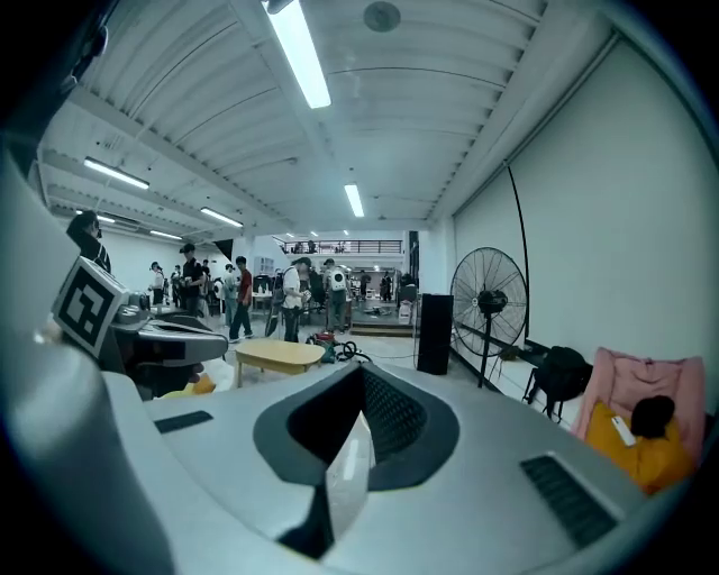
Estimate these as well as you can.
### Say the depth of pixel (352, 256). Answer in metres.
5.729 metres

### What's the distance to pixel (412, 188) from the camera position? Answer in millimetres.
2834 millimetres

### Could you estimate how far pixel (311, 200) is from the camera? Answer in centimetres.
337.0 centimetres

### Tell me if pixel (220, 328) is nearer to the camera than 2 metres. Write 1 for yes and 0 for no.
0

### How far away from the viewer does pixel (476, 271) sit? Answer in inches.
46.8 inches

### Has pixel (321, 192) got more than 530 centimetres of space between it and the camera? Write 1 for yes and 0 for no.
0

